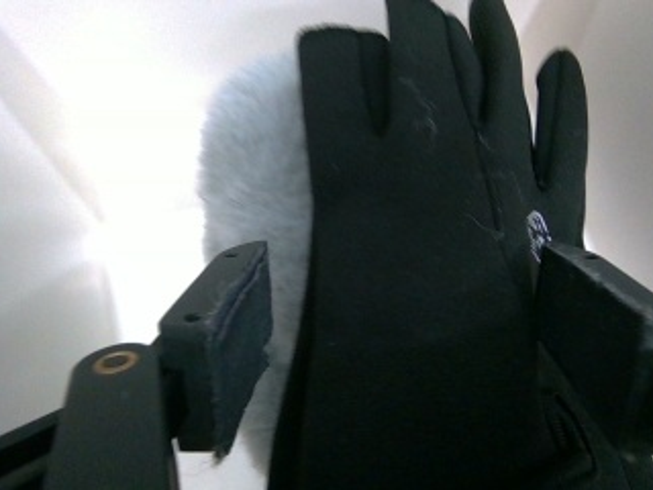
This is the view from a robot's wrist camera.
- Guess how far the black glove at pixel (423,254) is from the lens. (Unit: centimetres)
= 10.4
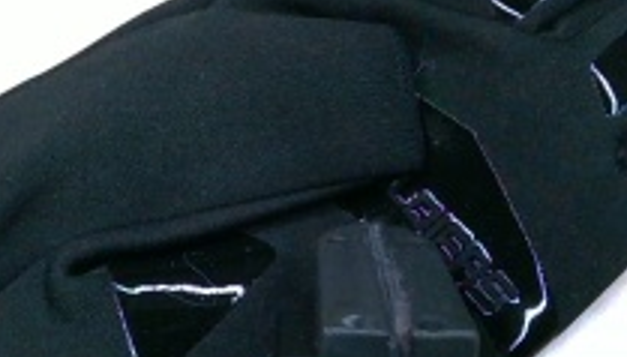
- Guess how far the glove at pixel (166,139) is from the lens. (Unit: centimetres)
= 9.9
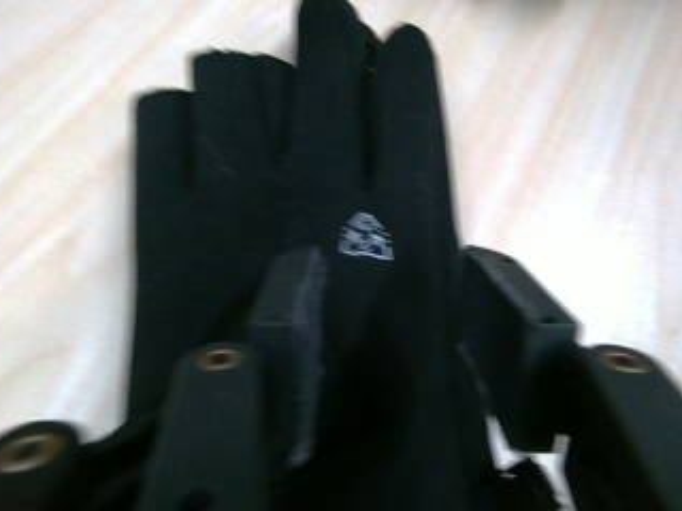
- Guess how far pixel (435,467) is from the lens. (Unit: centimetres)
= 9.9
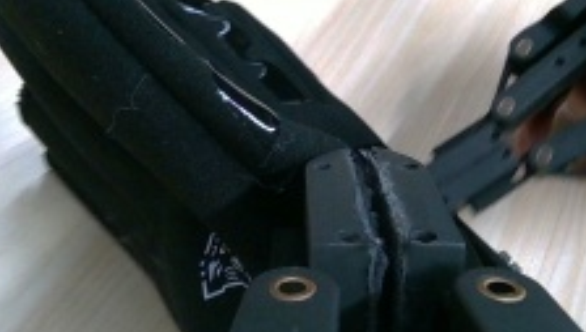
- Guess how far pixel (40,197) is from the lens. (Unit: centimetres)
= 17.0
